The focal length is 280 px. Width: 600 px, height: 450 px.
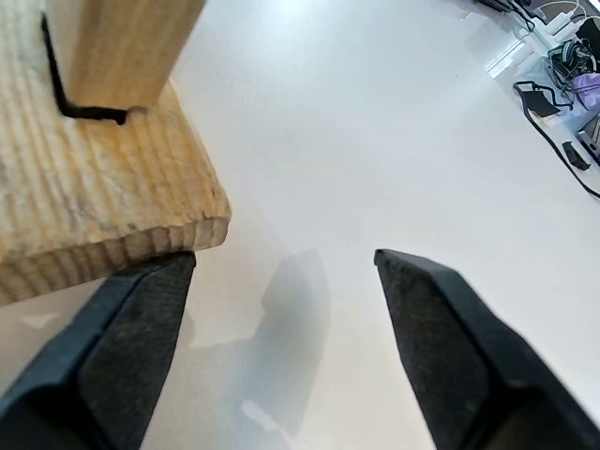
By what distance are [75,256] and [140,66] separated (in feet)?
0.158

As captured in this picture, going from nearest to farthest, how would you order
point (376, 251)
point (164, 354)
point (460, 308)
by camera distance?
1. point (460, 308)
2. point (164, 354)
3. point (376, 251)

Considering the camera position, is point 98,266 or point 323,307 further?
point 323,307

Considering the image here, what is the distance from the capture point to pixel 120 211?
0.233 ft

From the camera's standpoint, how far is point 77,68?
65 mm

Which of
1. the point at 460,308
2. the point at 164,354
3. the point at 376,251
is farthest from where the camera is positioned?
the point at 376,251

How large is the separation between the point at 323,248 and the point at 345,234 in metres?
0.015

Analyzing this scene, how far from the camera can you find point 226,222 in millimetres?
92

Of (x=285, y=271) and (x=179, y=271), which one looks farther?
(x=285, y=271)

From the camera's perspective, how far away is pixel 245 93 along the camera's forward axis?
0.481 feet

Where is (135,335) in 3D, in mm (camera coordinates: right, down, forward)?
(-36, 21, 64)

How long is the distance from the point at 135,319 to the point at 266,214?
6.9cm

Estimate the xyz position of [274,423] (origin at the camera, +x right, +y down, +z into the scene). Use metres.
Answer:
(-0.007, 0.059, 0.092)

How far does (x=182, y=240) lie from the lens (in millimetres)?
86

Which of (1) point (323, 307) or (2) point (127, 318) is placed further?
(1) point (323, 307)

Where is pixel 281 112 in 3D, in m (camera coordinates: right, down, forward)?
(-0.007, -0.069, 0.153)

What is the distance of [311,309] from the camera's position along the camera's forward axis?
0.113 metres

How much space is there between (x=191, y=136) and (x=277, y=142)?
0.060m

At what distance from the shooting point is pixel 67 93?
0.071 m

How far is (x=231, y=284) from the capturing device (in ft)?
0.341

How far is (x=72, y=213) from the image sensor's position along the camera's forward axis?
0.066 meters

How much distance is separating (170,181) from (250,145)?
0.061 m
